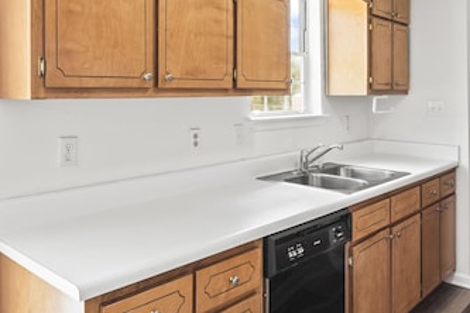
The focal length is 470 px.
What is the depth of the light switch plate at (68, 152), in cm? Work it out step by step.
Endpoints: (68, 135), (68, 165)
True size ≈ 12.0 cm
Size in the image = 165 - 135 = 30 px
Depth = focal length × true size / size in the image = 470 × 12.0 / 30 = 188.0 cm
